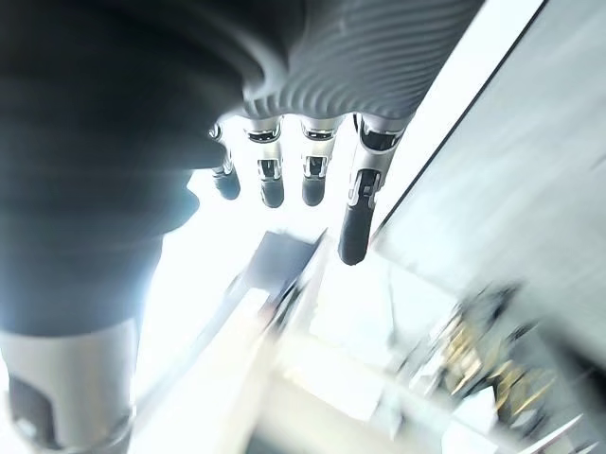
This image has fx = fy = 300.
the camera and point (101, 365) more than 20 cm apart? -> no
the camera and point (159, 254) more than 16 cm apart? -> no
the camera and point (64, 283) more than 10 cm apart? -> no
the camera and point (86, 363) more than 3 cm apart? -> yes
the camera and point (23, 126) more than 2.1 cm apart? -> yes
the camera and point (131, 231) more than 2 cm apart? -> yes
